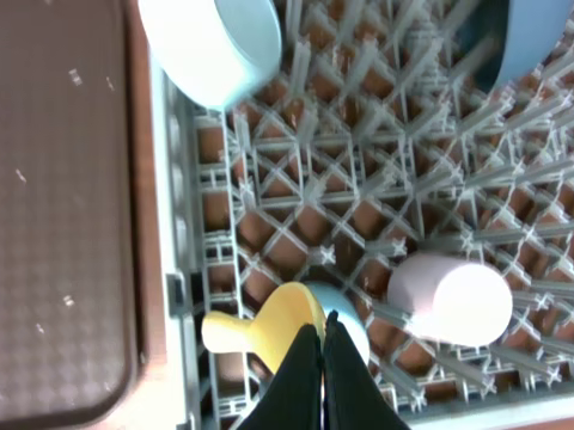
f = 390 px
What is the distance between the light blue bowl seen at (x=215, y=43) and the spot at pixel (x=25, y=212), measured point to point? Approx. 230 mm
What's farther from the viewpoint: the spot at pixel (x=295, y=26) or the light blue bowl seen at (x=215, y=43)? The spot at pixel (x=295, y=26)
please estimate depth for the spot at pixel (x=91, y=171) Approx. 361 mm
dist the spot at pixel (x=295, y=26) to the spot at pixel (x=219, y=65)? Approx. 118 mm
